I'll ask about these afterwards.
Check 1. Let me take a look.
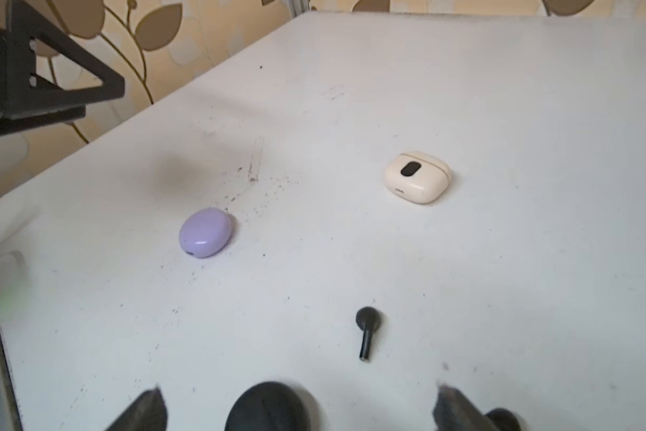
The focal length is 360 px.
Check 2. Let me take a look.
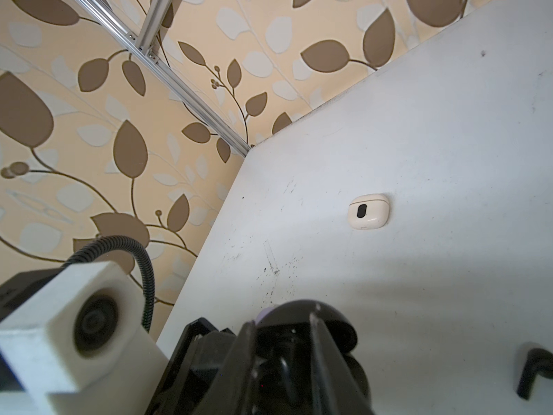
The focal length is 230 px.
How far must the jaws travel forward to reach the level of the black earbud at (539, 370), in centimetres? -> 2.4
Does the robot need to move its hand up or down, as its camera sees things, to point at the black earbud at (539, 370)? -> down
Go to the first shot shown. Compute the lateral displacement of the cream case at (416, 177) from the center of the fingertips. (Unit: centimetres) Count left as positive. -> -10.2
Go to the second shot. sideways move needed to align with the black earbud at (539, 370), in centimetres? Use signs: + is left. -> -16.6
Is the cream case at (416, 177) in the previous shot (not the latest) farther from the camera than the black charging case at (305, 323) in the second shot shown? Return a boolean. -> true
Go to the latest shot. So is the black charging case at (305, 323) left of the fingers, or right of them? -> right
